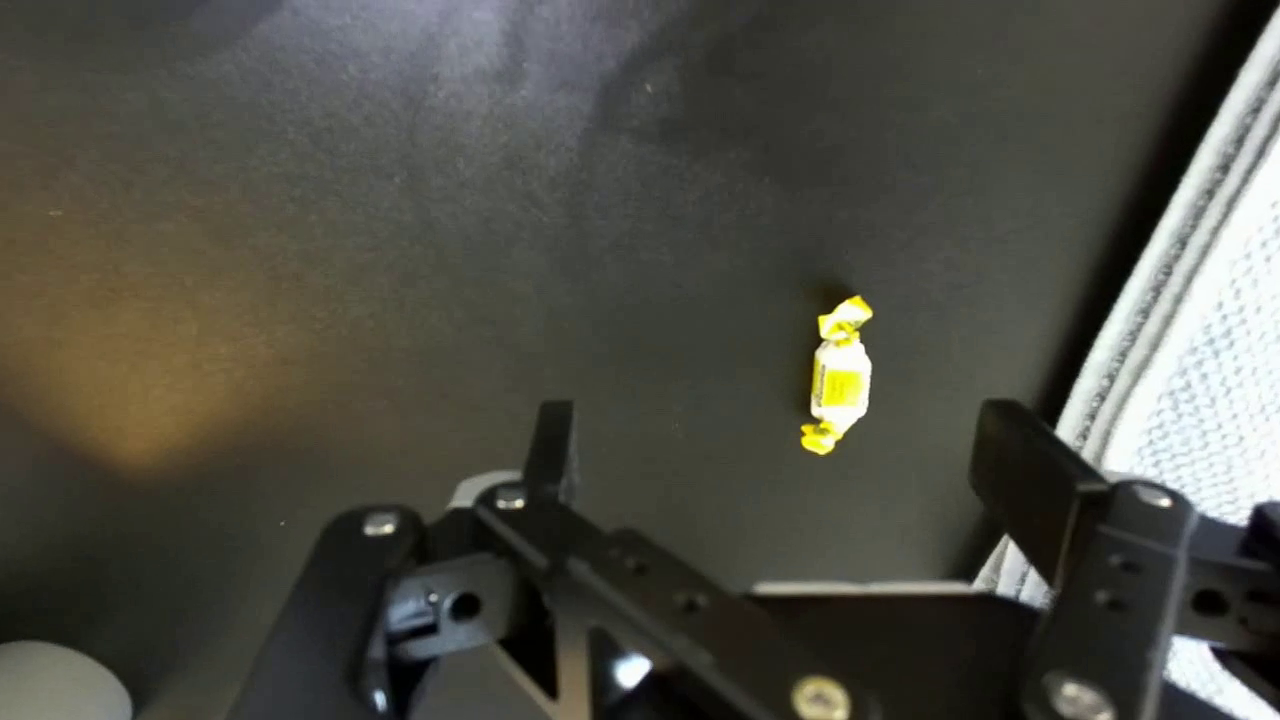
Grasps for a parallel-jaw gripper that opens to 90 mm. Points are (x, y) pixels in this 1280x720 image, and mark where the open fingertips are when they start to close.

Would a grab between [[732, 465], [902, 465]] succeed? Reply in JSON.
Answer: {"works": false, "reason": "misses"}

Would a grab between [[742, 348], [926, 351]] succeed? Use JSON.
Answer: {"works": true}

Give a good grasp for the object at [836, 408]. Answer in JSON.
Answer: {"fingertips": [[777, 368], [891, 371]]}

